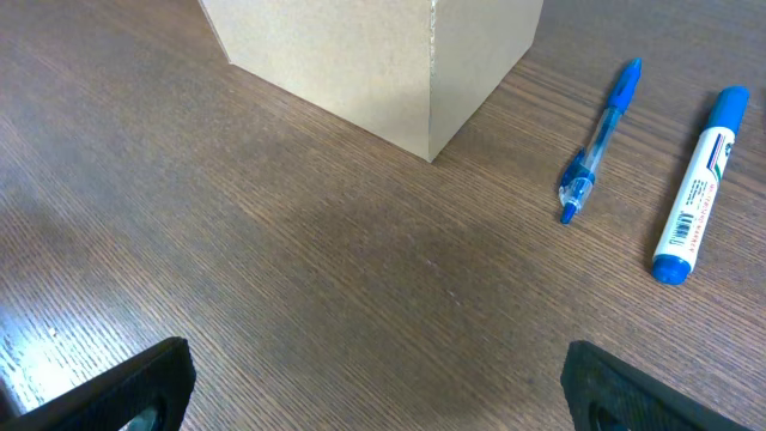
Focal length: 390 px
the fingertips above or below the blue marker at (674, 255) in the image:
below
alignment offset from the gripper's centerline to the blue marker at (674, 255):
right: 136 mm, down: 20 mm
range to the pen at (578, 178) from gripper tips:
171 mm
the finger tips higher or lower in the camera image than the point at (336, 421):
higher
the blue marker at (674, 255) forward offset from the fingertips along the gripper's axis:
83 mm
